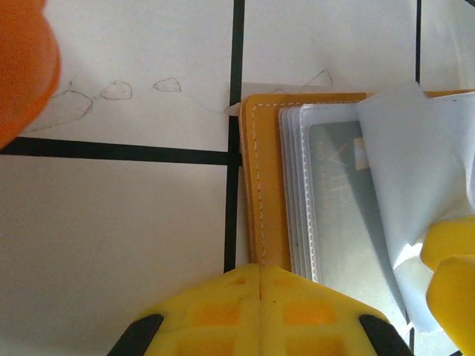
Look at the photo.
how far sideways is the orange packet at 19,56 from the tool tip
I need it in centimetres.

5.1 to the left

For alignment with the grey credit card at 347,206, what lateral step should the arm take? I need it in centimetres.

3.0 to the right

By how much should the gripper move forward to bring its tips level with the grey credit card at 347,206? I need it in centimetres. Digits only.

1.8

